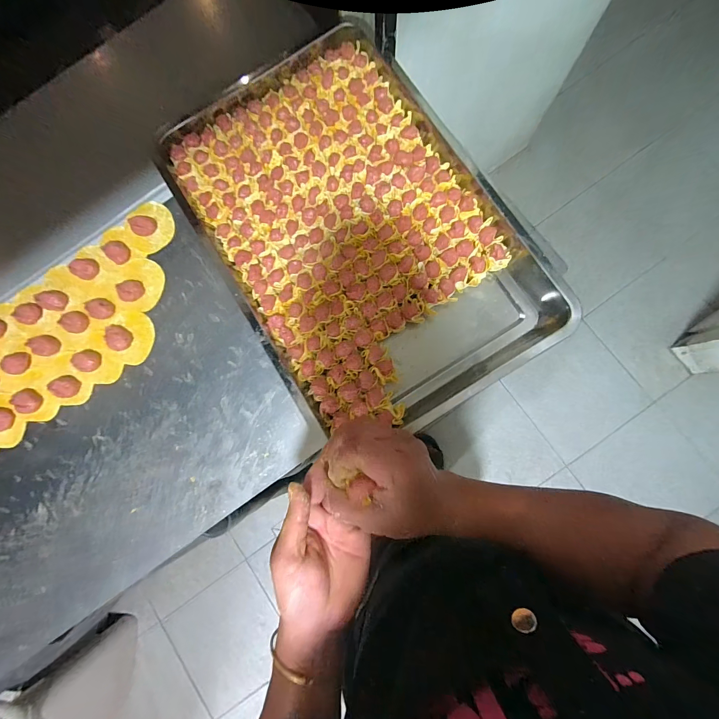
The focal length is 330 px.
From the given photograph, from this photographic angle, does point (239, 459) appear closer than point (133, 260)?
Yes

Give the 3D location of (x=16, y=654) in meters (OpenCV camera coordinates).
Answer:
(-0.511, 0.440, 0.492)

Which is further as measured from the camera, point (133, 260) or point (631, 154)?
point (631, 154)

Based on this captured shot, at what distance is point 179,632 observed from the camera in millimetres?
1258

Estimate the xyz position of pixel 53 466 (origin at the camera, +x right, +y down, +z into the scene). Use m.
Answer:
(-0.467, 0.163, 0.503)

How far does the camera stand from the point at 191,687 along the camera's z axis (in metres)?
1.24

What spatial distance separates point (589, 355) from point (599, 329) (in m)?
0.11

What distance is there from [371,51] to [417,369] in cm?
50.2

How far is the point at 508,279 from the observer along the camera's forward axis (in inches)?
19.36

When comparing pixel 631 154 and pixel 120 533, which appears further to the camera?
pixel 631 154

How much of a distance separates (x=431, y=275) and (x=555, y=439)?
1.05m

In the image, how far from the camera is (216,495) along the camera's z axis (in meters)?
0.49

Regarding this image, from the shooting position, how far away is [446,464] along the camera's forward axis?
1.24 meters

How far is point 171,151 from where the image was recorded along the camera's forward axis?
52.2cm

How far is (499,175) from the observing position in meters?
1.36

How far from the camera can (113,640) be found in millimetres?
1153

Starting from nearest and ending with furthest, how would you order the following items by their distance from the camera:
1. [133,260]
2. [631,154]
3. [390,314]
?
1. [390,314]
2. [133,260]
3. [631,154]

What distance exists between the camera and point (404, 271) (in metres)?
0.48

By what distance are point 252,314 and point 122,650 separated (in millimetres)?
1470

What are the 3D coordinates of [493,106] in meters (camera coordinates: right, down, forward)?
(0.447, -0.843, 1.100)

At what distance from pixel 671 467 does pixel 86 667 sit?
210.1cm

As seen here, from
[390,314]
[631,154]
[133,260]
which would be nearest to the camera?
[390,314]

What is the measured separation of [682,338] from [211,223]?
61.27 inches
